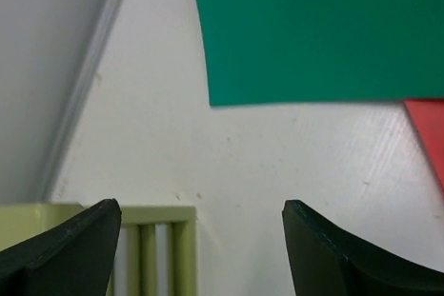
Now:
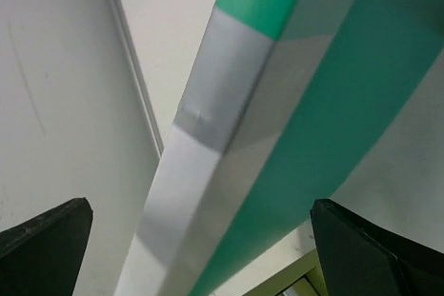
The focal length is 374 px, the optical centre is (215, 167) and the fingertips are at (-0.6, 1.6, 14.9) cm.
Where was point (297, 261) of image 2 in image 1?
[174, 207]
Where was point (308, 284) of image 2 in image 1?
[171, 231]
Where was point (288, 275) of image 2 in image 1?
[165, 214]
